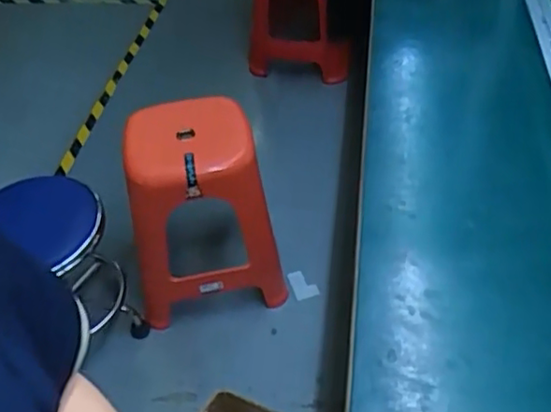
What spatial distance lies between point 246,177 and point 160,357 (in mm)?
488

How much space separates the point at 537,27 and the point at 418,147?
440mm

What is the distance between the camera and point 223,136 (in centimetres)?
140.9

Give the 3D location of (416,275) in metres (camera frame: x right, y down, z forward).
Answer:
(0.170, 0.083, 0.771)

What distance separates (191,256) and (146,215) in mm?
219

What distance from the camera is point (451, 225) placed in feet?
2.800

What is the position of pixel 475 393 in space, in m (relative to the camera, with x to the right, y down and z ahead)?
(0.203, 0.191, 0.654)

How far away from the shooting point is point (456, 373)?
675 mm

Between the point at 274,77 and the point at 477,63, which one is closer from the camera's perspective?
the point at 477,63

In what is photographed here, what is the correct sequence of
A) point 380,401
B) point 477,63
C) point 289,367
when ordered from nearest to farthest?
point 380,401
point 477,63
point 289,367

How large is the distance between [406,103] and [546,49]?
30.6 cm

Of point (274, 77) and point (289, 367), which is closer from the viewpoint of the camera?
point (289, 367)

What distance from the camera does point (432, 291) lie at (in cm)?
75.1

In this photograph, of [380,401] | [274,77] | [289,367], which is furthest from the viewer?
[274,77]

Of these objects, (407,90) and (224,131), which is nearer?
(407,90)

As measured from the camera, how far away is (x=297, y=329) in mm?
1559

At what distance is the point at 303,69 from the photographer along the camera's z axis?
232.0 cm

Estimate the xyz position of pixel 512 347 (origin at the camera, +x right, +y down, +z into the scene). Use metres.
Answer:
(0.255, 0.152, 0.694)

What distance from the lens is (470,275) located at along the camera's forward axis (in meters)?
0.779

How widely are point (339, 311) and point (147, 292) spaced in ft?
1.530

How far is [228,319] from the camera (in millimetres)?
1614

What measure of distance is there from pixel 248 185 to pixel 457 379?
2.832 ft

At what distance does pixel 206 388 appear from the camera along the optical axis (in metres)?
1.460
